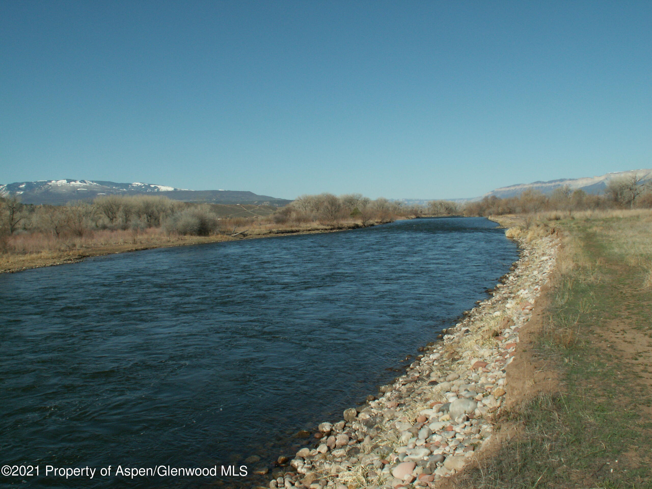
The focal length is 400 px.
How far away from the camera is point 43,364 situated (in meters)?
10.1

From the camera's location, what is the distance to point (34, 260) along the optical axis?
3222 centimetres

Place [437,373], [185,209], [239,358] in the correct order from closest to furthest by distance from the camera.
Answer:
[437,373] < [239,358] < [185,209]

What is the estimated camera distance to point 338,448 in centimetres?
605

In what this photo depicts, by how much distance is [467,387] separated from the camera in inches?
276

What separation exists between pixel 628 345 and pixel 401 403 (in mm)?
4117

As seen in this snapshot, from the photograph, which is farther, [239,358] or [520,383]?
[239,358]

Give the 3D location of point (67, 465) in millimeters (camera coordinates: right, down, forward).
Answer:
(-3951, 3371, 6117)

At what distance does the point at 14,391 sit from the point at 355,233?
55180 millimetres

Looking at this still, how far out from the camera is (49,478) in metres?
5.82

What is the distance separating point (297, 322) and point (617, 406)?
979cm

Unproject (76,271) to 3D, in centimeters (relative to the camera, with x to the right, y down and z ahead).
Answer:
(-1689, 186, 2717)

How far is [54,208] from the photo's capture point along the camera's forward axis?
1842 inches

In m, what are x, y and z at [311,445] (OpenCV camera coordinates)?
(-0.23, 3.15, 6.28)

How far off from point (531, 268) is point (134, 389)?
19125mm

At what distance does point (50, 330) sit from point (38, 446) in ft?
26.1

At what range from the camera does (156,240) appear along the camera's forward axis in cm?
4919

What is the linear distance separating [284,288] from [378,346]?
9464 millimetres

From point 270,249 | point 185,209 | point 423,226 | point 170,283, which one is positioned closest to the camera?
point 170,283

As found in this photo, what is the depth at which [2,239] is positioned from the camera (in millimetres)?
34312

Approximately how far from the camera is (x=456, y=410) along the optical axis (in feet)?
19.8

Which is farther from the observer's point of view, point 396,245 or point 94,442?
point 396,245

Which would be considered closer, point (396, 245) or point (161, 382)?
point (161, 382)
